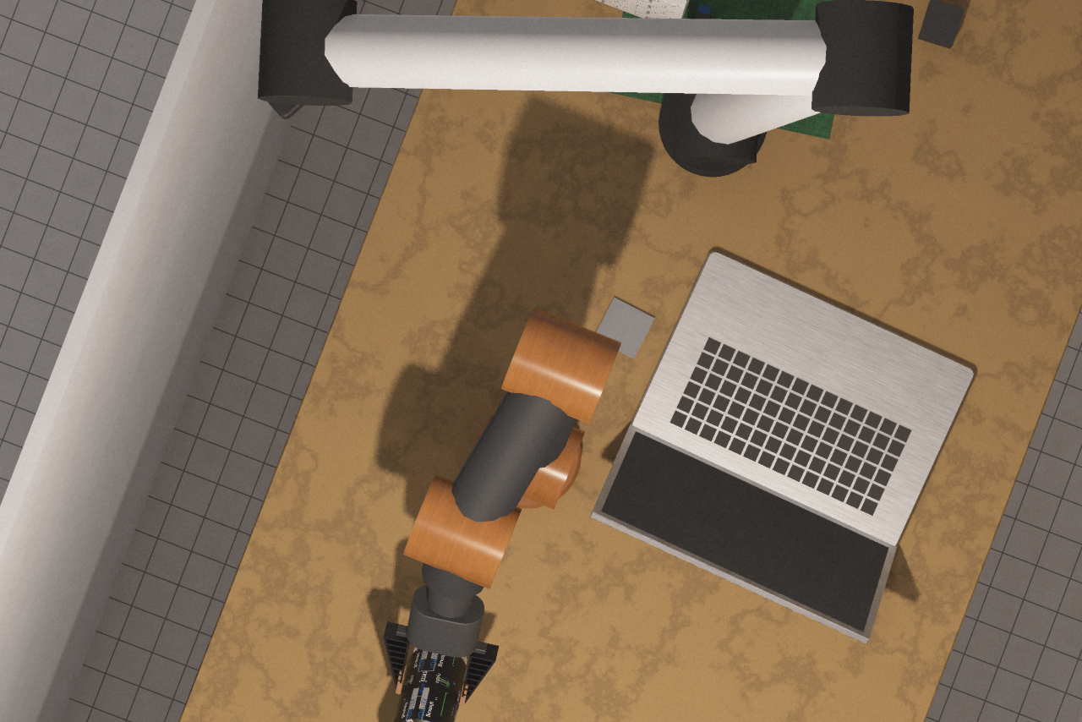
Prompt: Work out how far the block near <941, 24> is from the camera's viewpoint.
Response: The camera is separated from the block near <941, 24> by 16 feet.

Prompt: distance camera the jar near <431, 688>
Response: The range from the camera to the jar near <431, 688> is 15 feet.

Prompt: Find the depth of the laptop near <784, 445>.
Response: Looking through the camera, the laptop near <784, 445> is about 16 feet away.

Prompt: how about the tile near <625, 326>, is it farther than 10 feet from the camera
Yes or no?
Response: Yes.

